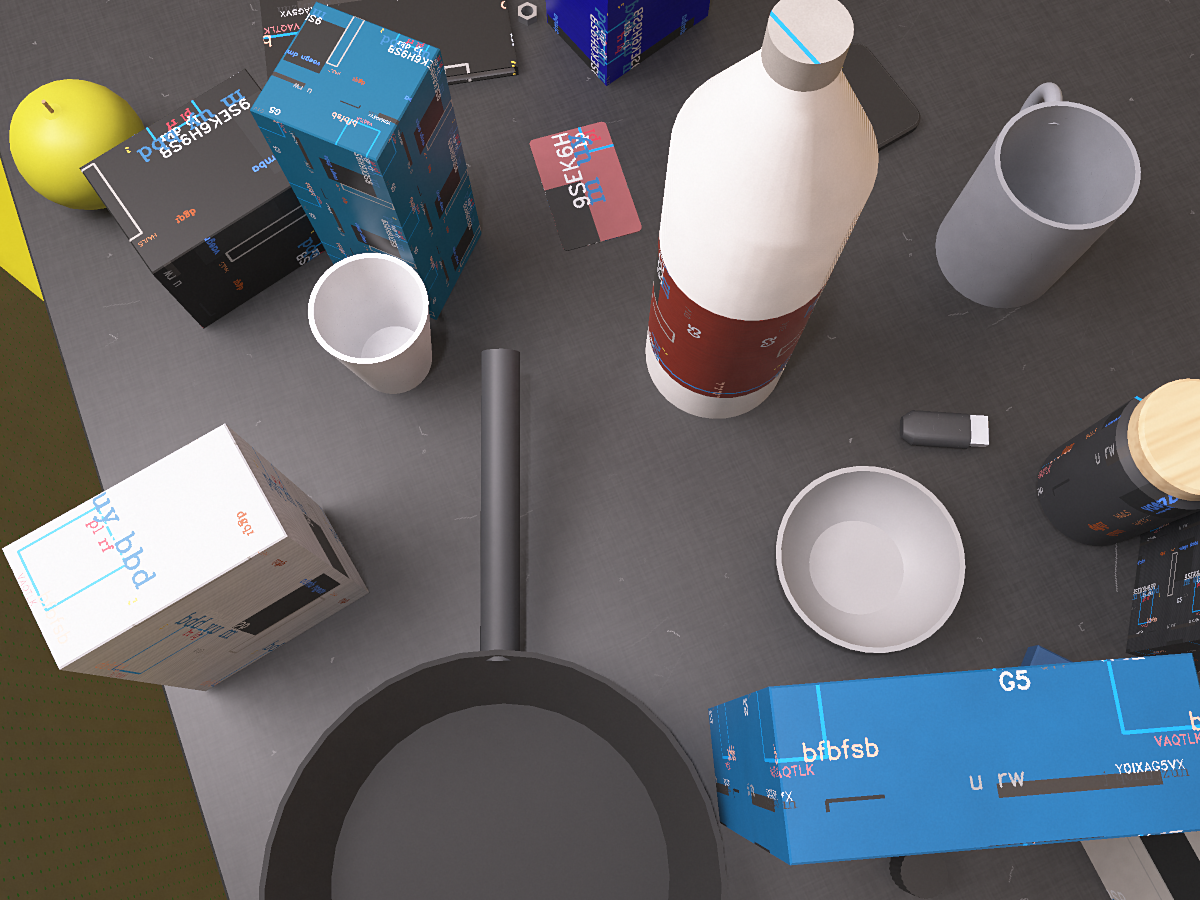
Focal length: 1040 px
- quick q: pixel [520, 15] farther from cam than the box near [185, 569]? (yes/no)
- Yes
- Camera-to-bottle near [757, 211] range?
- Approx. 41.6 centimetres
- The mug near [1051, 180] is how far from the camera?
- Approx. 65.4 centimetres
